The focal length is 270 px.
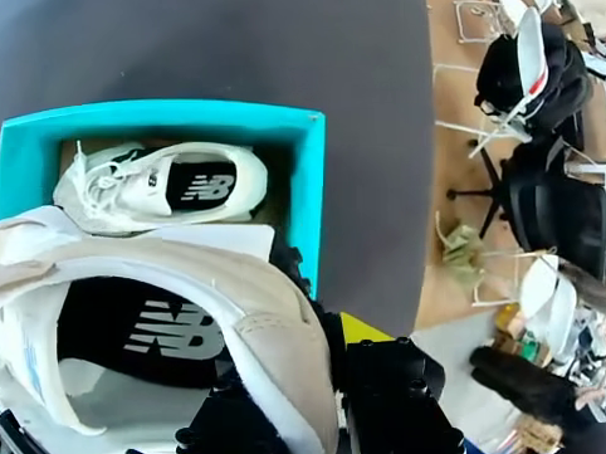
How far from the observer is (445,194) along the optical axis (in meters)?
1.27

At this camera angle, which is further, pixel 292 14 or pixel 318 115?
pixel 292 14

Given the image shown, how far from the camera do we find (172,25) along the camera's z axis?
0.896 feet

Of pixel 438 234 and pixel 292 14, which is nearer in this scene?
pixel 292 14

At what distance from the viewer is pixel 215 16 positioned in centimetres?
28.5

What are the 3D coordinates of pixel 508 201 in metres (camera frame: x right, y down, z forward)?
(0.910, -0.100, 0.922)

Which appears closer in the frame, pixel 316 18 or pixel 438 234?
pixel 316 18

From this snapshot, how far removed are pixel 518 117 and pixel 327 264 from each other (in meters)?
1.05

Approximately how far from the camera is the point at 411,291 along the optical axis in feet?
1.36

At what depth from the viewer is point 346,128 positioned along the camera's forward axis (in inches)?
13.83

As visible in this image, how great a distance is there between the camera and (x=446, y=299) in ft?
4.54

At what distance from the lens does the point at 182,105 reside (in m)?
0.18

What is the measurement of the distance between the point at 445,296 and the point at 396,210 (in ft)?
4.22

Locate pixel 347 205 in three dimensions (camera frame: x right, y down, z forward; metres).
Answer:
(0.062, -0.030, 0.368)

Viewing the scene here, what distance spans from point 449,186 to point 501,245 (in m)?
0.67

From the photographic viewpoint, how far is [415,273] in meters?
0.41

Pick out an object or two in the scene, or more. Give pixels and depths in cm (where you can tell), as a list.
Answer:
- shoebox (174, 117): 20.8 cm
- shoe (274, 331)

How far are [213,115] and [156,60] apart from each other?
0.20 metres
